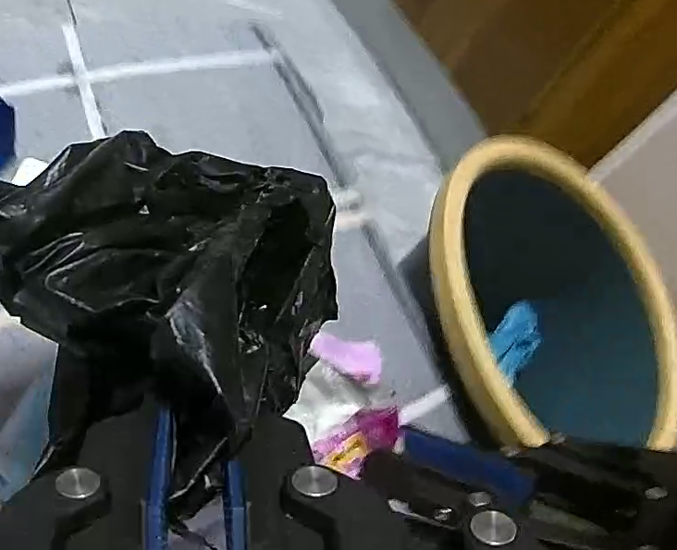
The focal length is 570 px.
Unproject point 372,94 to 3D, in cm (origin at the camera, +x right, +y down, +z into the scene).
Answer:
(5.7, -26.0, 80.3)

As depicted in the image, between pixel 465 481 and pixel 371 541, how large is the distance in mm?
127

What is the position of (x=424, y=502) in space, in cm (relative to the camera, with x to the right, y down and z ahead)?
(3.2, 7.7, 18.2)

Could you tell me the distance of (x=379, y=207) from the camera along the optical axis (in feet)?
2.286

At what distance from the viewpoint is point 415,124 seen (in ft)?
2.667

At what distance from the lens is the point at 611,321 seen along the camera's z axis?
1.514 feet

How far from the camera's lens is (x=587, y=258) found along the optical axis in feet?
1.534

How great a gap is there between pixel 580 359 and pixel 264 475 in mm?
470

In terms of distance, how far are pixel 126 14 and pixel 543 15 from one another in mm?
532

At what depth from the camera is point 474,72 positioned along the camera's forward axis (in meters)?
0.697

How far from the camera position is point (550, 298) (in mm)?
508

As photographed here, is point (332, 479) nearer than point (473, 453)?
Yes

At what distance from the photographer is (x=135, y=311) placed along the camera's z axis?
0.104 meters

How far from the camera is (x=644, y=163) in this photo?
44.7cm

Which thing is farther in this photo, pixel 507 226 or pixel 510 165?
pixel 507 226

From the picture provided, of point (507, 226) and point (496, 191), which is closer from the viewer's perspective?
point (496, 191)

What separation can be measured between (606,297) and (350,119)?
427 mm
